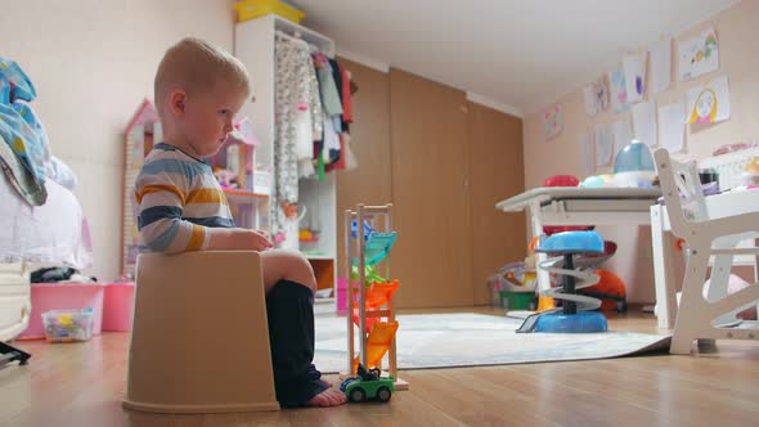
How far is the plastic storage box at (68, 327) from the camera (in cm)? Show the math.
Edges: (43, 327), (94, 324)
Real size: about 20.7 cm
Size in pixels = sqrt((94 - 43)^2 + (327 - 324)^2) = 51 px
Focal length: about 630 px
Depth = focal length * real size / size in pixels = 630 * 20.7 / 51 = 255.7 cm
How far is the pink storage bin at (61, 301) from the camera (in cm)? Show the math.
Edges: (18, 338), (103, 285)
Real size: about 45.4 cm
Size in pixels = sqrt((103 - 18)^2 + (338 - 285)^2) = 100 px
Depth = focal length * real size / size in pixels = 630 * 45.4 / 100 = 286.0 cm
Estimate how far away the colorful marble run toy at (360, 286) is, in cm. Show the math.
Edges: (382, 204), (397, 390)
Real size: about 37.4 cm
Size in pixels = sqrt((397 - 382)^2 + (390 - 204)^2) = 187 px
Depth = focal length * real size / size in pixels = 630 * 37.4 / 187 = 126.0 cm
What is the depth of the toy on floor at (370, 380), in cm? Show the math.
Edges: (339, 387), (394, 387)
Real size: about 10.1 cm
Size in pixels = 394 - 339 = 55 px
Depth = focal length * real size / size in pixels = 630 * 10.1 / 55 = 115.7 cm
